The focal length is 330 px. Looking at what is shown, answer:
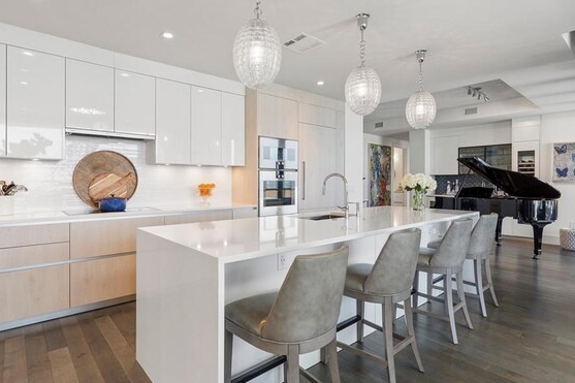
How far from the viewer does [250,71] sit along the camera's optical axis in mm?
2150

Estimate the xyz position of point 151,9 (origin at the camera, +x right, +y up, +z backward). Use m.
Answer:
(-1.12, 1.48, -2.72)

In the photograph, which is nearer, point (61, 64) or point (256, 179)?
point (61, 64)

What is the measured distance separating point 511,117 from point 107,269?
25.2 feet

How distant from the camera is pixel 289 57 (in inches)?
148

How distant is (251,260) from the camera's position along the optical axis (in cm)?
189

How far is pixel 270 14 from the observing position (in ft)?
9.24

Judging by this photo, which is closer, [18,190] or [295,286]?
[295,286]

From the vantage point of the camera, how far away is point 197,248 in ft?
4.99

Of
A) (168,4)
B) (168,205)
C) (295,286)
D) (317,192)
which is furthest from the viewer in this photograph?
(317,192)

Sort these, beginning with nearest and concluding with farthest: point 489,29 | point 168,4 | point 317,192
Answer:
point 168,4 → point 489,29 → point 317,192

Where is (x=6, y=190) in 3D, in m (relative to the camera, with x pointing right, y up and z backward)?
(-2.55, 0.01, -2.92)

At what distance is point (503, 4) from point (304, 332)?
294cm

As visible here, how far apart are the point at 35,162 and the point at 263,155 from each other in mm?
2592

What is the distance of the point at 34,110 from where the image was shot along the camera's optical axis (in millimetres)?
3015

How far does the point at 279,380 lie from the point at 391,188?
8.74m

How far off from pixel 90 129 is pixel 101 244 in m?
1.19

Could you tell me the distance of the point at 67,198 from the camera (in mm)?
3455

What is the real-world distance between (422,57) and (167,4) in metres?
2.64

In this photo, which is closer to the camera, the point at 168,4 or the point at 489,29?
the point at 168,4

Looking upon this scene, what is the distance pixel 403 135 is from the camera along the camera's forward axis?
1021 centimetres

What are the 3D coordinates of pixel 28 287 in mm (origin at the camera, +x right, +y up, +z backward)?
(-2206, -818, -2710)

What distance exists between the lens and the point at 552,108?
6.34m
